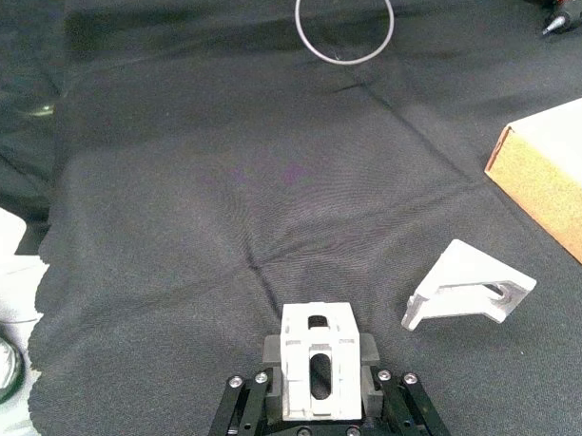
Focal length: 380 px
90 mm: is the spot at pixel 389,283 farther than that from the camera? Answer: yes
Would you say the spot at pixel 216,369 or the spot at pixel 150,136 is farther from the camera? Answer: the spot at pixel 150,136
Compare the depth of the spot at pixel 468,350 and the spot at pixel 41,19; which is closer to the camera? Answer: the spot at pixel 468,350
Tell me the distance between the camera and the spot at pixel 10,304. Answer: 967 mm
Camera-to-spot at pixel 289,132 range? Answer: 287 mm
